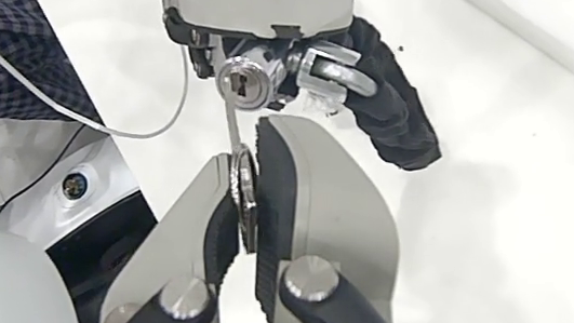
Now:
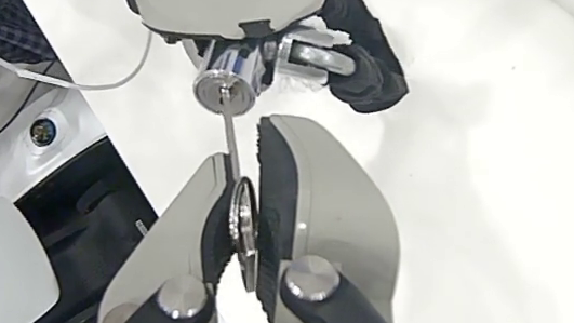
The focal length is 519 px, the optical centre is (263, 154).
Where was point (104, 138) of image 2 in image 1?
[135, 193]
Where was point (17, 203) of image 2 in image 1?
[47, 251]
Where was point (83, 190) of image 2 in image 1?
[109, 245]
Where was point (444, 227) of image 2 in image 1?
[468, 289]
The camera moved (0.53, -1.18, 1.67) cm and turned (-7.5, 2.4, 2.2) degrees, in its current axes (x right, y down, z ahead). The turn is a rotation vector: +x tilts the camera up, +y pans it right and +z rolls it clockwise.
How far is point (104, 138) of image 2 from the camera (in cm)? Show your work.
Same point in image 1: (135, 193)
Lens distortion: small
With the camera's turn undone = (135, 193) rotated by (7.5, -2.4, -2.2) degrees = (112, 130)
Parallax in x = 112 − 104 = 8 px, too small to triangulate
Estimated depth ≈ 82.3 cm
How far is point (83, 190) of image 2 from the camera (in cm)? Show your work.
Same point in image 1: (109, 245)
Lens distortion: small
With the camera's turn undone = (109, 245) rotated by (7.5, -2.4, -2.2) degrees = (90, 183)
Parallax in x = 90 − 83 = 7 px, too small to triangulate
Estimated depth ≈ 91.2 cm
